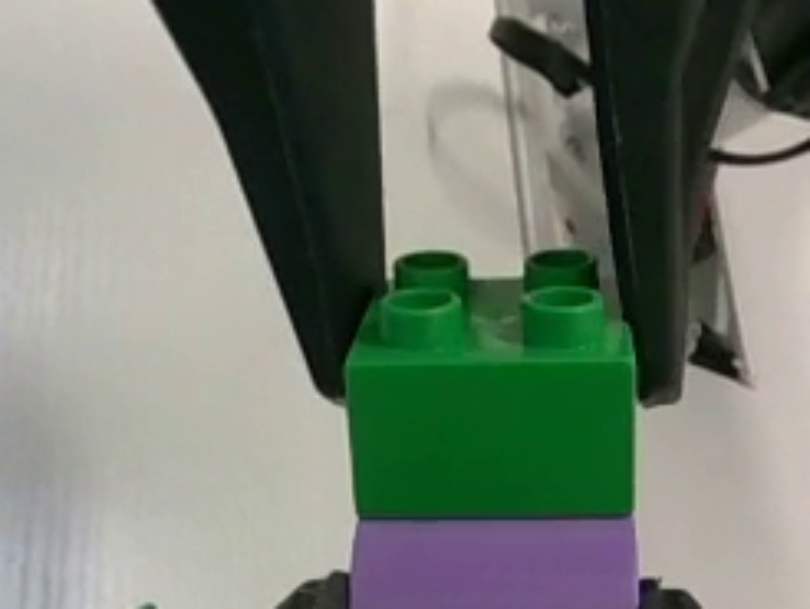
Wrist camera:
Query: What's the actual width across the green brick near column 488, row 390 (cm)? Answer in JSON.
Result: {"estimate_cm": 3.1}
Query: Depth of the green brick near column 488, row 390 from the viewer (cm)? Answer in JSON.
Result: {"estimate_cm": 14.0}
